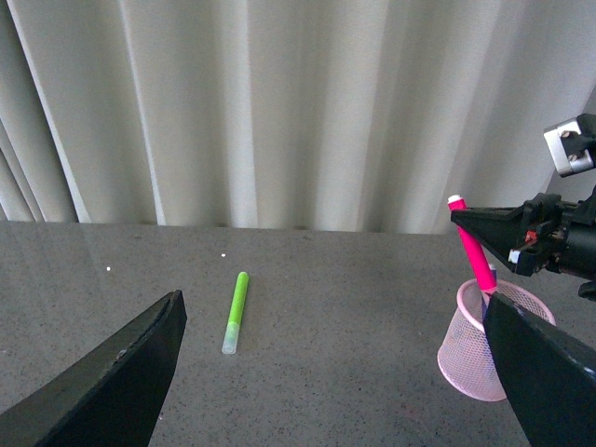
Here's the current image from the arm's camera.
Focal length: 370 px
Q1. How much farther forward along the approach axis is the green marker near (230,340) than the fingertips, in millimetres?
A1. 235 mm

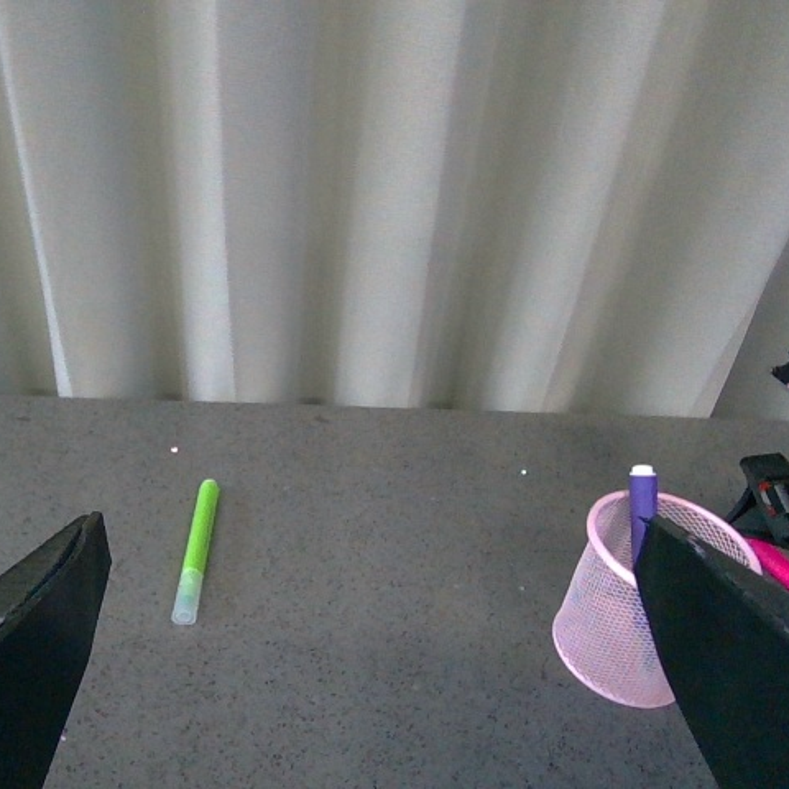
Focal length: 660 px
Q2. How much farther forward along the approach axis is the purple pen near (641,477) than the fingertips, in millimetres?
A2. 238 mm

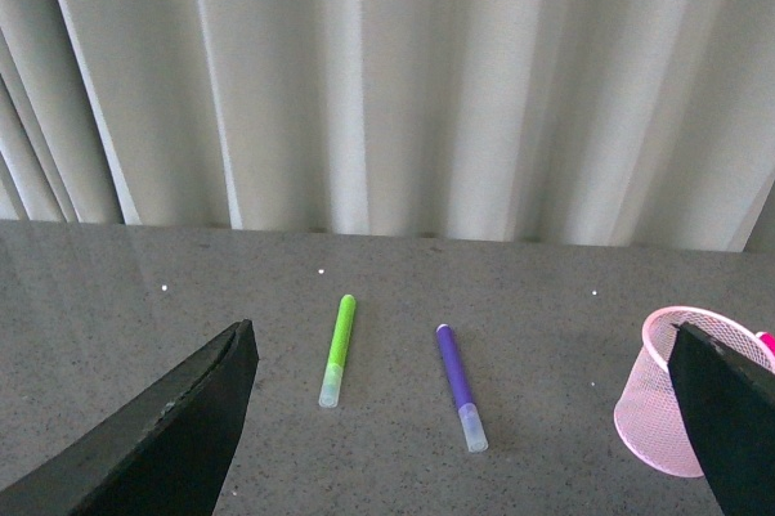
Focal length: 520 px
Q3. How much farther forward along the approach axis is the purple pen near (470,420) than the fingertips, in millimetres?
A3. 205 mm

